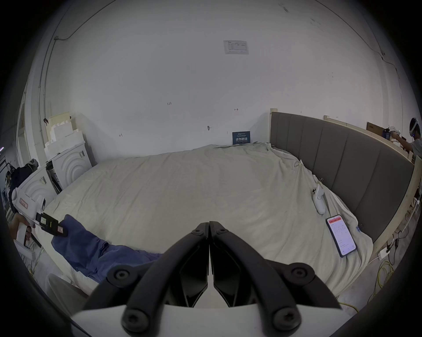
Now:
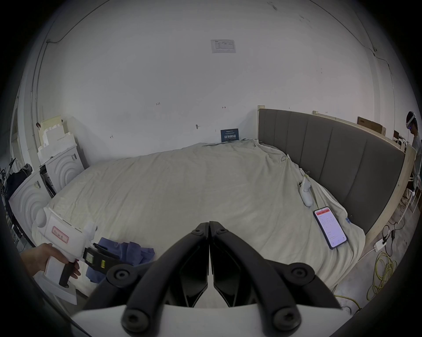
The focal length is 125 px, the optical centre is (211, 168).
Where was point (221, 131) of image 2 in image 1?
[233, 133]
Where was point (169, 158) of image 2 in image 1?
[180, 159]
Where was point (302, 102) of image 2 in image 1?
[313, 106]
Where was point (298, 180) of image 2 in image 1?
[311, 187]
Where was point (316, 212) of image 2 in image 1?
[329, 220]
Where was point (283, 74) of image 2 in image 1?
[295, 77]
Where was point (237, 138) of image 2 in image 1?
[248, 141]
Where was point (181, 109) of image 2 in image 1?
[193, 109]
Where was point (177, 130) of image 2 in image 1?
[188, 131]
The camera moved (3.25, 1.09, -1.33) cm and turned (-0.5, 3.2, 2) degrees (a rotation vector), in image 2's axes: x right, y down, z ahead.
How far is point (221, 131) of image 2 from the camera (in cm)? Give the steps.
Same point in image 1: (233, 133)
Lens distortion: small
Without the rotation = (233, 133) rotated by (0.5, -3.2, -2) degrees = (225, 131)
Shift in x = 225 - 221 = 4 px, too small to triangulate
Depth ~ 118.1 cm
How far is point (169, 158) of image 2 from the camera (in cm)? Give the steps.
Same point in image 1: (180, 159)
Lens distortion: small
Without the rotation = (180, 159) rotated by (0.5, -3.2, -2) degrees = (172, 159)
Shift in x = 172 - 169 = 3 px, too small to triangulate
Depth ~ 92.8 cm
